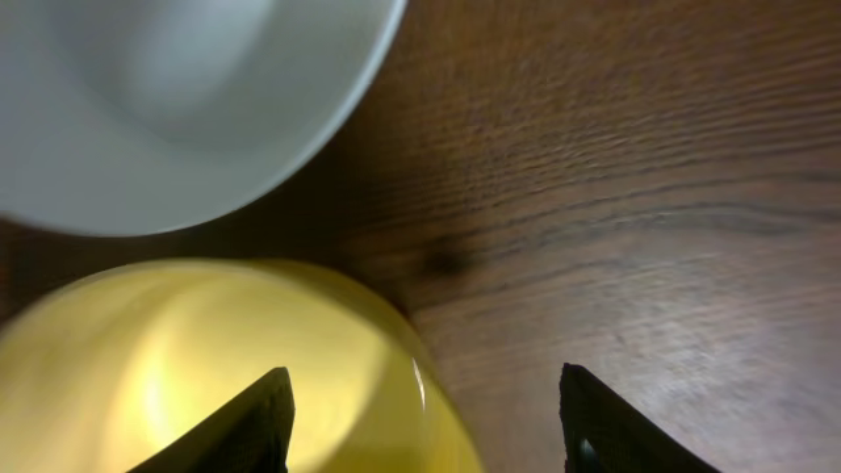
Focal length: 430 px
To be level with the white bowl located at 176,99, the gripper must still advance 2 inches.
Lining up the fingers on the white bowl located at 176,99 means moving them 3 inches to the left and 2 inches up.
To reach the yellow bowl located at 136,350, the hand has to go left.
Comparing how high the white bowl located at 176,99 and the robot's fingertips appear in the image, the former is higher.
